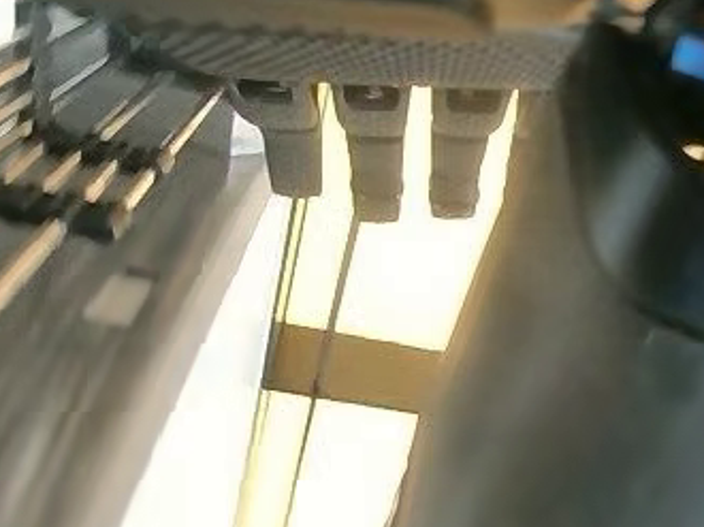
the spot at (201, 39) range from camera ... 0.084 m.
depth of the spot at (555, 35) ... 0.068 m.
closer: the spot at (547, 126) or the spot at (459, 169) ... The spot at (547, 126).
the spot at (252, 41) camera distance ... 0.085 m.
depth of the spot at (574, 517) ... 0.068 m.
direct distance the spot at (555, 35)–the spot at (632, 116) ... 0.020 m.
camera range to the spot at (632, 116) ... 0.052 m.
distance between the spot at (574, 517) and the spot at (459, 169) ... 0.111 m.
